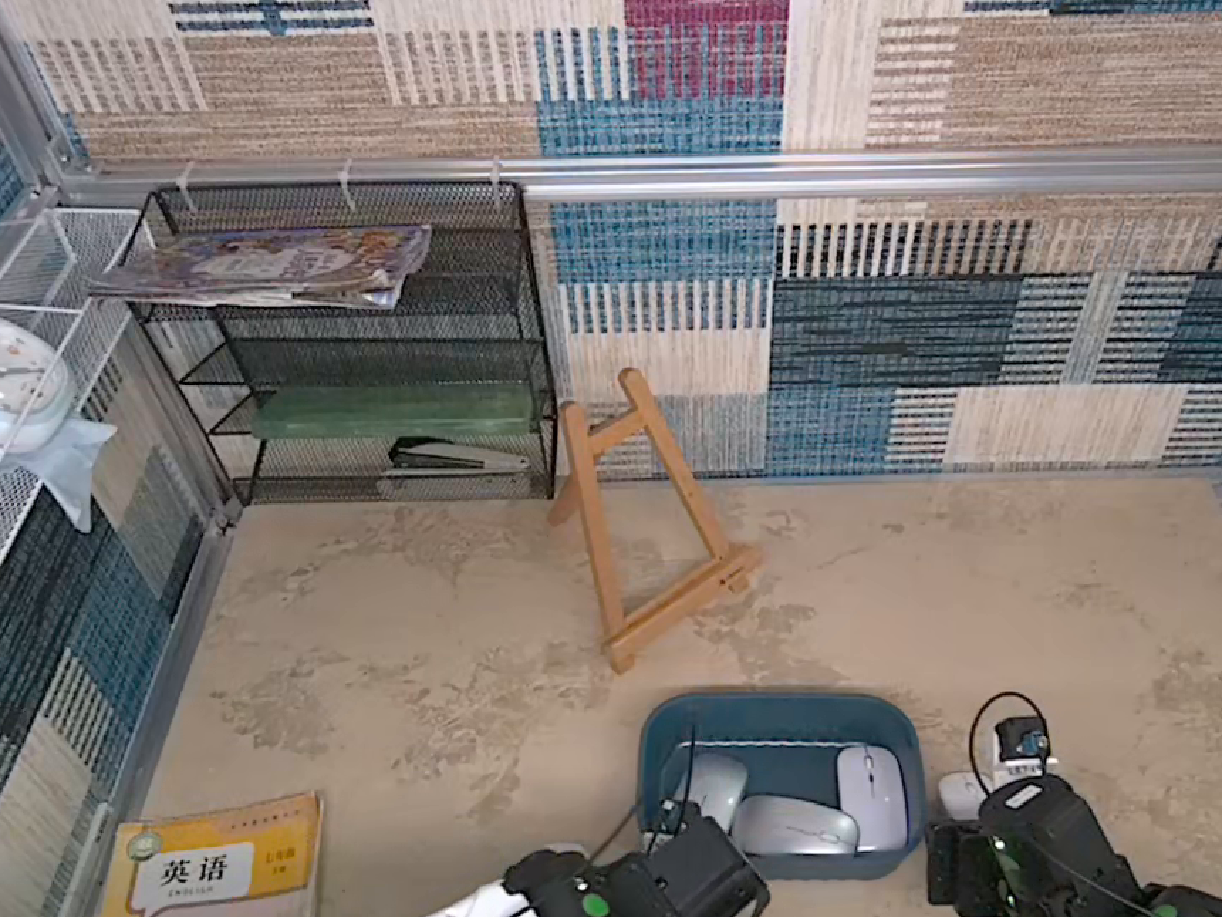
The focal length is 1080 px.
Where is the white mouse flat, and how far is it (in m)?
(870, 776), 0.961 m
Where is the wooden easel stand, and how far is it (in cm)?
(732, 567), 108.8 cm
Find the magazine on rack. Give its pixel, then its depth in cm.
(347, 266), 88.8 cm
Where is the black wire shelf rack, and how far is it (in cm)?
(426, 390), 112.1 cm
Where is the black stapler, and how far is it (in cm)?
(409, 452), 110.7 cm
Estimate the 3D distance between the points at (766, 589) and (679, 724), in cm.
21.2
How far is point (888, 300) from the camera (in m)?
1.09
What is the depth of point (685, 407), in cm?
119.1
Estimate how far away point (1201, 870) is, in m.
0.94
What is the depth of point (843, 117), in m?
0.93
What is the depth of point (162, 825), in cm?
95.4
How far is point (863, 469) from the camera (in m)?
1.26
